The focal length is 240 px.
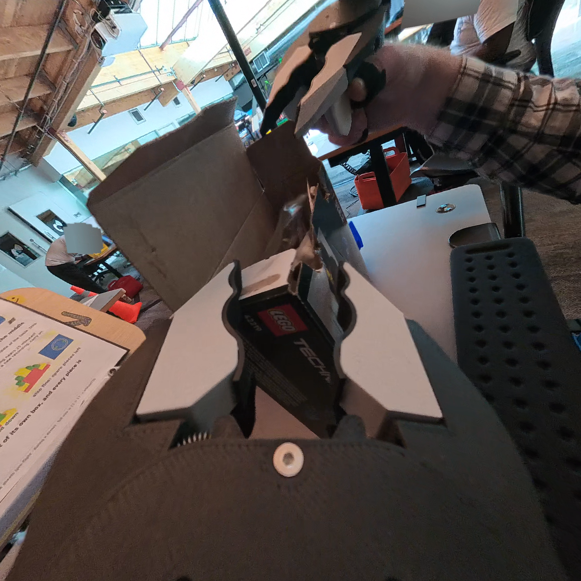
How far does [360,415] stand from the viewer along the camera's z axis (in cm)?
6.7

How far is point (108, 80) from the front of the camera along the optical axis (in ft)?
16.34

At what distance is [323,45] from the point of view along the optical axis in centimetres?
23.5

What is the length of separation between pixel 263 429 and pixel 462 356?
0.28 m

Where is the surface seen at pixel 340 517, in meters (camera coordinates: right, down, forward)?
(0.009, 0.039, 0.042)

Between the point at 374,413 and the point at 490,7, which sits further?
the point at 490,7

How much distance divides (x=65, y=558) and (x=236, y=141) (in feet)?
0.89

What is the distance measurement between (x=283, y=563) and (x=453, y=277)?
41.2 cm

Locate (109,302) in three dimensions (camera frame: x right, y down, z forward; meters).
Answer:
(-1.120, 0.072, 1.505)

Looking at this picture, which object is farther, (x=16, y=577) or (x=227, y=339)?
(x=227, y=339)

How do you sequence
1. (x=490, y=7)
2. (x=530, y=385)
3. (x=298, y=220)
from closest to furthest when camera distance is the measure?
(x=298, y=220), (x=530, y=385), (x=490, y=7)

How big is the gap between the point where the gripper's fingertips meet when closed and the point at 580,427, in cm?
27.7

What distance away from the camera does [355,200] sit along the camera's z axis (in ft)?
7.94

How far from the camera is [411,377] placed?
70 millimetres

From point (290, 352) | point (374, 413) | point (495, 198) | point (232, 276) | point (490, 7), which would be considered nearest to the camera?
point (374, 413)

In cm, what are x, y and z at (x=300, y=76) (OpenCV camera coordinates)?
(1.0, -20.8, 23.7)

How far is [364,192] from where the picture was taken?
2.01m

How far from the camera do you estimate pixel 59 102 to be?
15.529 feet

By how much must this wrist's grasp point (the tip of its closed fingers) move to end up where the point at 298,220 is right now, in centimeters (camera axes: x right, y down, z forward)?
(0.6, -4.1, 4.3)

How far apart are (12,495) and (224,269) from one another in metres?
0.34

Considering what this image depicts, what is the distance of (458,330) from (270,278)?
29.0cm

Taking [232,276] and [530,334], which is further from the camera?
[530,334]

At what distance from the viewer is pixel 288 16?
4833 millimetres

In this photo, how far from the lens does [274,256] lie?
0.477 feet

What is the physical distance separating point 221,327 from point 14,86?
23.676 feet

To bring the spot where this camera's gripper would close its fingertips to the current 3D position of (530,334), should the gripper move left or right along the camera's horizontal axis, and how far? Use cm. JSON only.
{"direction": "right", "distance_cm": 26.0}

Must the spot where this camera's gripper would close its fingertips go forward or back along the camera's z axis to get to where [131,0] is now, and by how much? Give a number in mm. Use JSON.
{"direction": "forward", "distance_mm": 3176}
